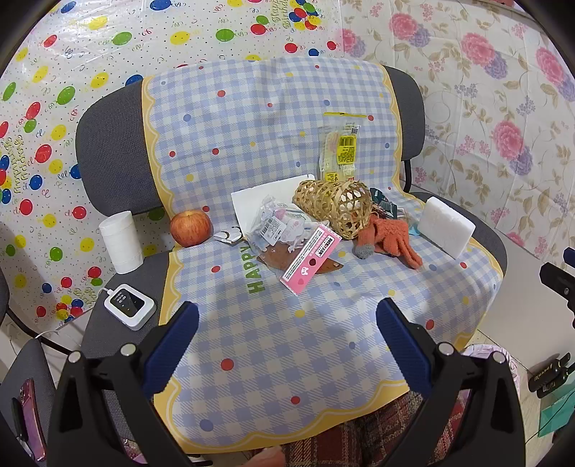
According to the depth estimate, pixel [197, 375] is 20.1 centimetres from the camera.
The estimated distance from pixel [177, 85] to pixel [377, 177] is 51.2 centimetres.
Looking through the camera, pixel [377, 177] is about 52.5 centimetres away.
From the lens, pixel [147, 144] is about 32.5 centimetres away.
